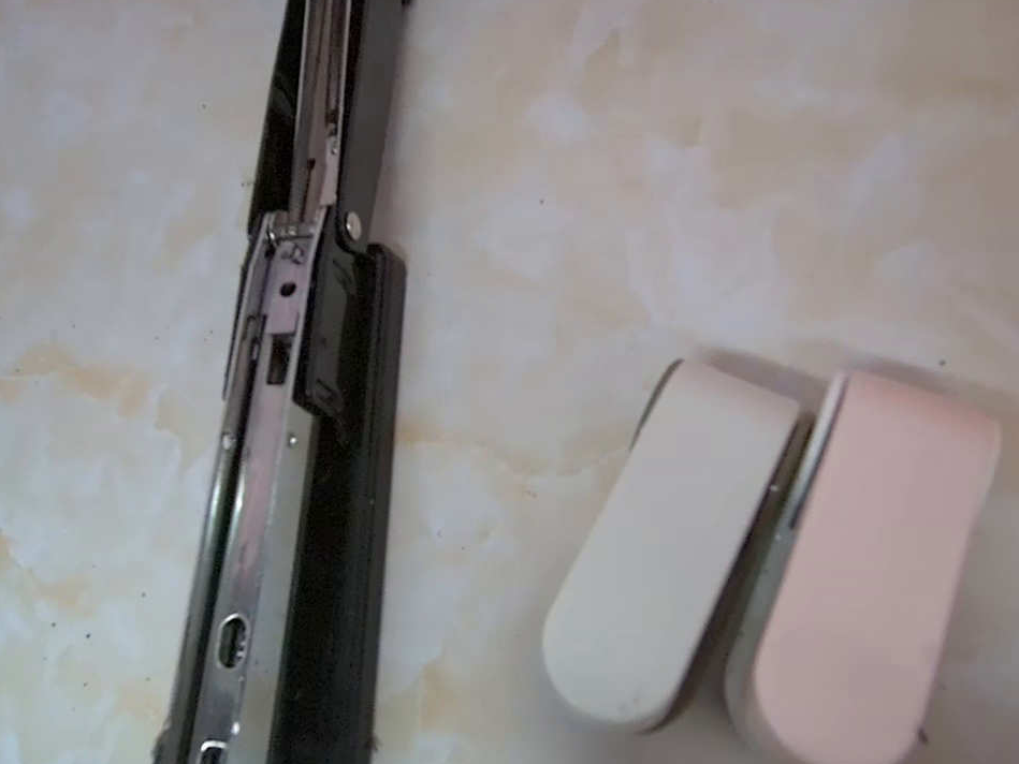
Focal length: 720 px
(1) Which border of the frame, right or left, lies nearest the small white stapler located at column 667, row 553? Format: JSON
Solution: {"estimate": "right"}
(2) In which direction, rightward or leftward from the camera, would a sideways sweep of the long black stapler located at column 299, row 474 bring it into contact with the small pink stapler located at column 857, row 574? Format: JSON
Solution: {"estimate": "rightward"}
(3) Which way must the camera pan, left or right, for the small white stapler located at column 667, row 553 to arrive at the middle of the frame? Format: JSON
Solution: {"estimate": "right"}
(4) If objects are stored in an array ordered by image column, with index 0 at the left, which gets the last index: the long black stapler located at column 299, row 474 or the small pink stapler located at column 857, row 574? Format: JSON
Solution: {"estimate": "the small pink stapler"}
